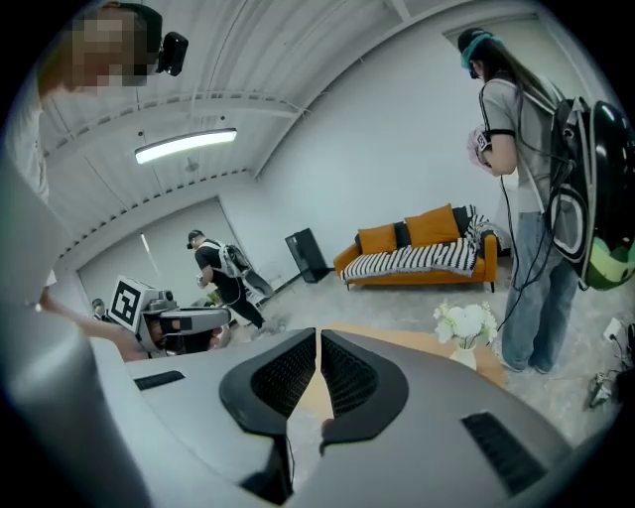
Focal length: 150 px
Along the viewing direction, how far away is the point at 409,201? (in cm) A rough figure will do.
approximately 158 centimeters
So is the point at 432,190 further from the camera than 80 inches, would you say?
nope
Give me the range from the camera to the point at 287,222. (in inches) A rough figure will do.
approximately 130 inches
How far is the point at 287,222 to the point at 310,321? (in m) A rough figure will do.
approximately 2.24 meters
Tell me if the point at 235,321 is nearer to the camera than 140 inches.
yep
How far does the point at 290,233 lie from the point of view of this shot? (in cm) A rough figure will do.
approximately 342 centimeters
